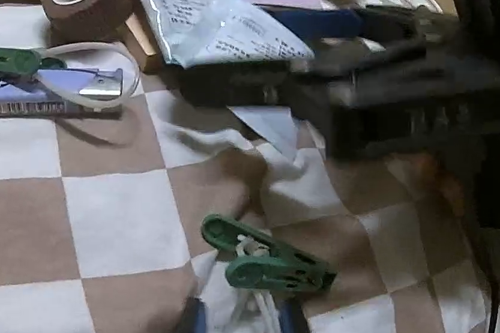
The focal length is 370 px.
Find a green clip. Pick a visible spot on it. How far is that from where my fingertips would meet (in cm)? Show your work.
Where the fingertips would meet: at (239, 312), depth ~ 13.1 cm
Green clip: at (285, 269), depth ~ 12.3 cm
Ahead = object depth - fingertip depth = 12.3 - 13.1 = -0.8 cm
Right of the fingertips ~ 1.6 cm
Down from the fingertips ~ -1.7 cm
Total distance = sqrt(ahead**2 + right**2 + down**2) = sqrt((-0.8)**2 + 1.6**2 + (-1.7)**2) = 2.5 cm
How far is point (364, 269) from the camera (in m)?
0.147
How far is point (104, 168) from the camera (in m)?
0.130
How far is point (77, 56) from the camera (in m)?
0.148
